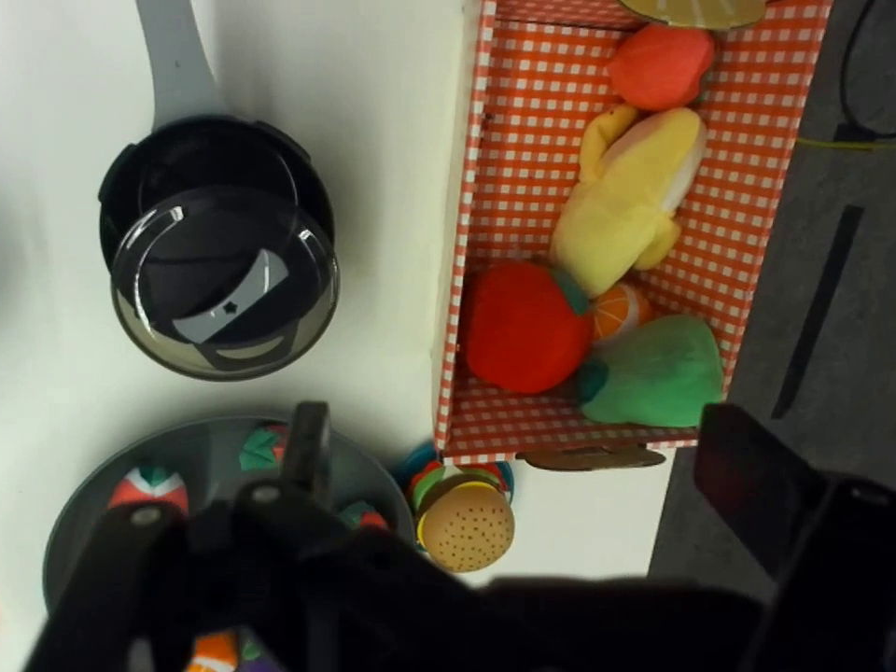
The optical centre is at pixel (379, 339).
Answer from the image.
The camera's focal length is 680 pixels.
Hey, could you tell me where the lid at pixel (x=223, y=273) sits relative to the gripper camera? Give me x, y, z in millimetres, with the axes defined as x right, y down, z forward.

(-75, -31, 333)

